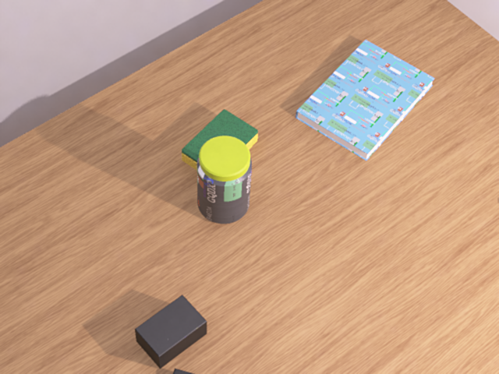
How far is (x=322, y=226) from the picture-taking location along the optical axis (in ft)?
4.657

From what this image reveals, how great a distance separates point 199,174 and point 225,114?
0.183 meters

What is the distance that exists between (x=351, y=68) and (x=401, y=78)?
0.267 ft

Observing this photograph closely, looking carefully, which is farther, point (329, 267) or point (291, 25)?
point (291, 25)

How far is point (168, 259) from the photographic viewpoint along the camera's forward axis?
4.521ft

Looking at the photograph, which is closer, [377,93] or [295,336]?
[295,336]

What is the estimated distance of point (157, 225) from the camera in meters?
1.409

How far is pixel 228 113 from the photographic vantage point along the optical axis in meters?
1.499

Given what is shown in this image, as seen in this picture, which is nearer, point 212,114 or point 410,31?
point 212,114

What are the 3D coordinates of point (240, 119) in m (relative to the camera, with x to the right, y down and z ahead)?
(-0.014, -0.103, 1.493)

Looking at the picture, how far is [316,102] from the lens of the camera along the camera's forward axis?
5.020ft

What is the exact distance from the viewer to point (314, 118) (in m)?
1.511

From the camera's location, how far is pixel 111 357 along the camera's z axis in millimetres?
1289

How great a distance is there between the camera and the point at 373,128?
1504 millimetres

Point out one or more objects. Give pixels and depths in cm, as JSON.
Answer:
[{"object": "jar", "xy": [224, 179], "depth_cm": 132.2}]

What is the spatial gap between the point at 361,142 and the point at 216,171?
0.912ft

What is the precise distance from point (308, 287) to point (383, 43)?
48.9 cm

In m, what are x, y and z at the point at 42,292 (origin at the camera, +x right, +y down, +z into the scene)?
(-0.285, 0.145, 1.340)
